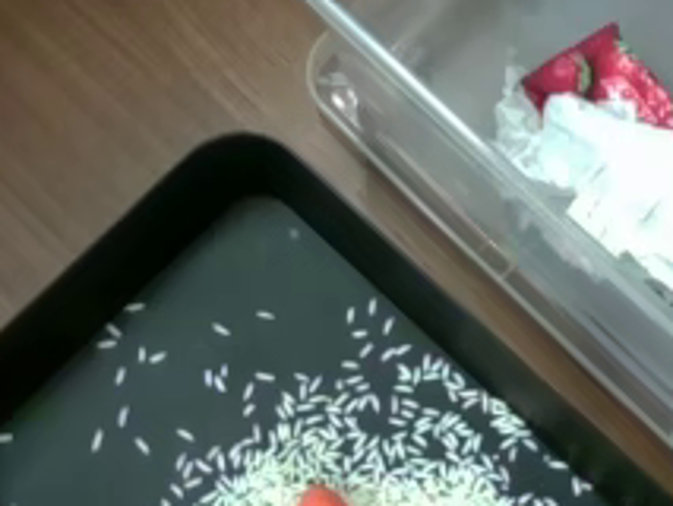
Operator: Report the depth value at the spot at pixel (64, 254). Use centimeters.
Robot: 41.0
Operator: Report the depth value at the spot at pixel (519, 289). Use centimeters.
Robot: 38.3
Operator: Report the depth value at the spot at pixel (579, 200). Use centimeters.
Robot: 33.8
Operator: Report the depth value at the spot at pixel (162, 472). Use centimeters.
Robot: 37.9
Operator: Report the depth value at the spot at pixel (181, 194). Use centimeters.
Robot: 38.1
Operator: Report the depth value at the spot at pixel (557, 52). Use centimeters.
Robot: 41.2
